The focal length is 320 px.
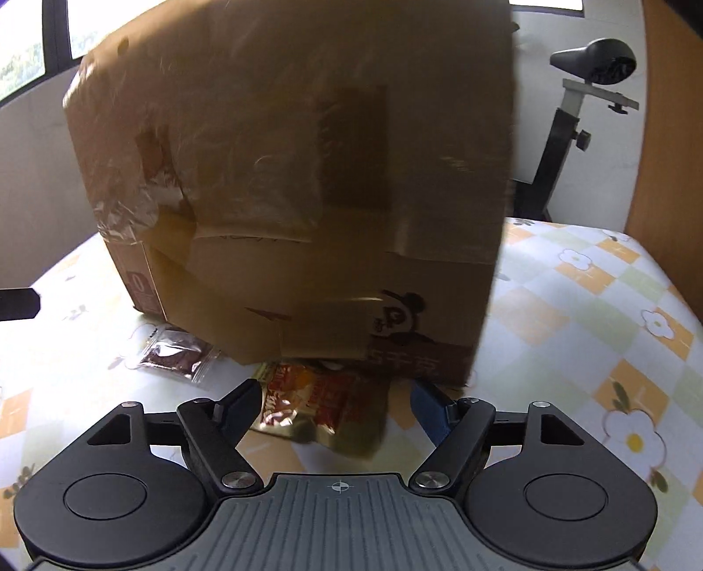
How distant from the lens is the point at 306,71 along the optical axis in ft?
0.343

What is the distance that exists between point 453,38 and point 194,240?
0.166m

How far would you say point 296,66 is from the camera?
0.104 meters

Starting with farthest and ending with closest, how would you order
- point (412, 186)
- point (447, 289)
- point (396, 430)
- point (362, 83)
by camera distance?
point (396, 430) > point (447, 289) > point (412, 186) > point (362, 83)

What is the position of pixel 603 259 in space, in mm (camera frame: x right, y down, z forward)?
(310, -55, 290)

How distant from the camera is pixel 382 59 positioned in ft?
0.309

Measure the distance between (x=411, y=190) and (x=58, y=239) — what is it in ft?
4.311

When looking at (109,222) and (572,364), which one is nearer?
(572,364)

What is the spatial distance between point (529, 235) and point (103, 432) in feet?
1.376

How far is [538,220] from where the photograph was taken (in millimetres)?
817

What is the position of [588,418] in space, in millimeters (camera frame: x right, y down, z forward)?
(158, 70, 154)

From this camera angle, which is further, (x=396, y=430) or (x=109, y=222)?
(x=109, y=222)

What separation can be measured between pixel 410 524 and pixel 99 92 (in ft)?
0.830

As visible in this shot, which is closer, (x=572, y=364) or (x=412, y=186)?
(x=412, y=186)

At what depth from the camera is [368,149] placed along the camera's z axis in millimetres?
120

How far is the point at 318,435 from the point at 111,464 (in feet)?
0.435

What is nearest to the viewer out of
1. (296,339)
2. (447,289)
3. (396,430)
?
(447,289)

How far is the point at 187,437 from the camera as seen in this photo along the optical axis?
7.4 cm

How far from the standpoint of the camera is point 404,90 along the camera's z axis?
0.100 m

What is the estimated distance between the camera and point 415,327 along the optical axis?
6.71 inches

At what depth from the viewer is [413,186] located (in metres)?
0.124

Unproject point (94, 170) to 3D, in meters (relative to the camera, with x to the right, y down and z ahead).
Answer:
(-0.181, -0.102, 0.180)

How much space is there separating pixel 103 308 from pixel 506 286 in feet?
1.364
